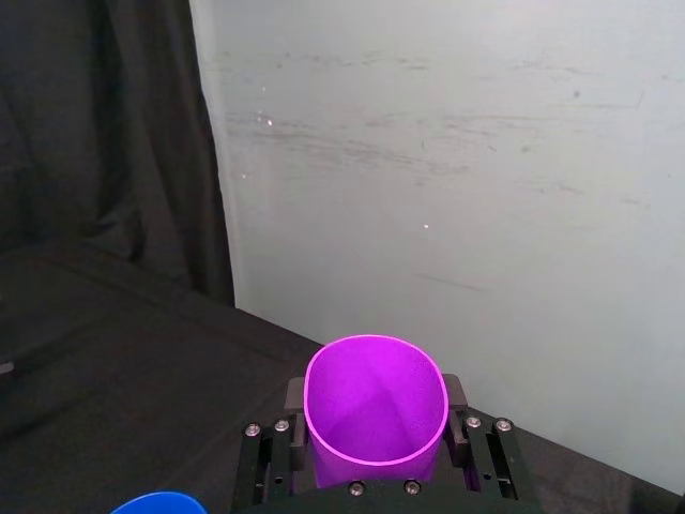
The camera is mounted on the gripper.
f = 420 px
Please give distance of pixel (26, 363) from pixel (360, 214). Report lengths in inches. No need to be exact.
Straight line: 20 inches.

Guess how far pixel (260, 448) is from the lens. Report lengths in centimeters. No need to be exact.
Pixel (260, 448) sits about 15 centimeters away.

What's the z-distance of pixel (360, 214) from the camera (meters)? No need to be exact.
Somewhere near 0.73 meters.

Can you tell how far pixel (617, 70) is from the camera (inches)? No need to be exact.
Roughly 18 inches from the viewpoint.

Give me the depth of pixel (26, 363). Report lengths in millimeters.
I'd estimate 450 millimeters.

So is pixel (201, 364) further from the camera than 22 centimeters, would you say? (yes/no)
yes

